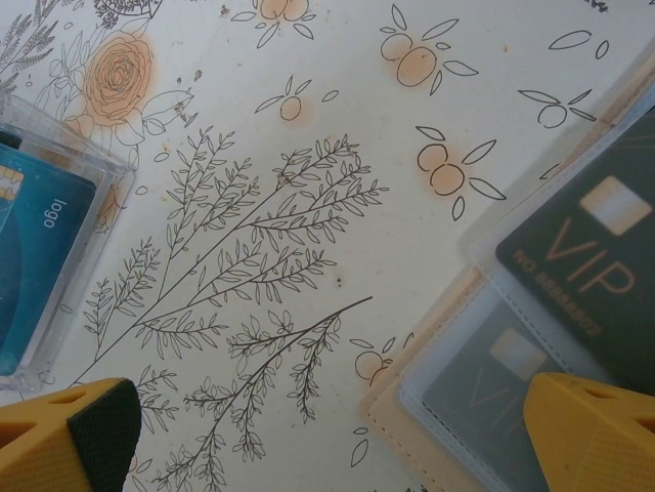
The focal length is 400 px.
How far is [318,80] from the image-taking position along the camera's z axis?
13.5 centimetres

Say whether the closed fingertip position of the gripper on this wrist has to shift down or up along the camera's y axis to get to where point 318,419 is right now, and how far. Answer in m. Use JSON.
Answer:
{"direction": "down", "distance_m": 0.018}

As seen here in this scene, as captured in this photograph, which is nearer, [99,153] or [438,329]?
[438,329]

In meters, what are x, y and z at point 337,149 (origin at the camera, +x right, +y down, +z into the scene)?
(0.005, -0.031, 0.130)

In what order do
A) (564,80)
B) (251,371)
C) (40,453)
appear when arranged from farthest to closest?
(251,371)
(564,80)
(40,453)

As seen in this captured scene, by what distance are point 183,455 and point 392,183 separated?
0.385 ft

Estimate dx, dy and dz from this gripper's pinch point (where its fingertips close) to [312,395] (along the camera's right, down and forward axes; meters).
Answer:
(-0.005, 0.011, 0.031)

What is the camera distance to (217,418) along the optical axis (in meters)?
0.137

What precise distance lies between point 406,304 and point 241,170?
7.4 cm

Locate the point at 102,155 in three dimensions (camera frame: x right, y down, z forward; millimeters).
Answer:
(-89, -37, 162)

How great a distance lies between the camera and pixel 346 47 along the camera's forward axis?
0.133 m

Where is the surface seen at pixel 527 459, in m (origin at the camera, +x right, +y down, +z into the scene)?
(0.051, 0.053, 0.100)

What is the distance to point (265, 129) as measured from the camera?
0.141 metres

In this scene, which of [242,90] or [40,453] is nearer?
[40,453]

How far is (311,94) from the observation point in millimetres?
136

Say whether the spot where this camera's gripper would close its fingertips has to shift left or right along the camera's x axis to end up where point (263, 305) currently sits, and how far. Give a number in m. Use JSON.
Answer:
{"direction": "left", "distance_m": 0.022}

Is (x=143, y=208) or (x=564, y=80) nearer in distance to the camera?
(x=564, y=80)

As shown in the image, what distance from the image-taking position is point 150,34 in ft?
0.549

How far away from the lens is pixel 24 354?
0.537 ft

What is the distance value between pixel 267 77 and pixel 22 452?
12.6 centimetres

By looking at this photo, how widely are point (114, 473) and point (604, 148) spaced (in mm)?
136

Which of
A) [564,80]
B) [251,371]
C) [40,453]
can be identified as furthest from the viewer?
[251,371]

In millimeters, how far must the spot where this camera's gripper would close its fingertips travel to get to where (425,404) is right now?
33

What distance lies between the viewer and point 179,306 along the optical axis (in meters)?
0.148

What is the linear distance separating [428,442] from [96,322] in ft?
0.439

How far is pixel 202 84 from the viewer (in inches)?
6.07
